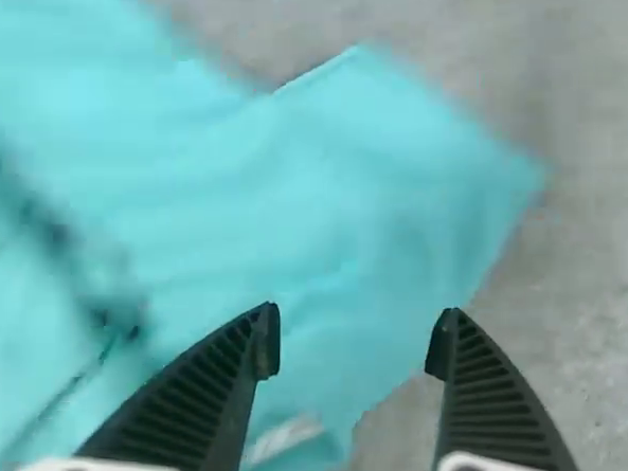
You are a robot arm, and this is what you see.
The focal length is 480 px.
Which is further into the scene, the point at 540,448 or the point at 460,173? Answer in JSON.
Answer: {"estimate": "point at 460,173"}
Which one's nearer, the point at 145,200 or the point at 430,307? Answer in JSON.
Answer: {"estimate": "point at 145,200"}
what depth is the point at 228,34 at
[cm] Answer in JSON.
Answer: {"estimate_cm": 19.6}
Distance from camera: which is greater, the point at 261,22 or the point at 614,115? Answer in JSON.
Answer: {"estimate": "point at 614,115"}
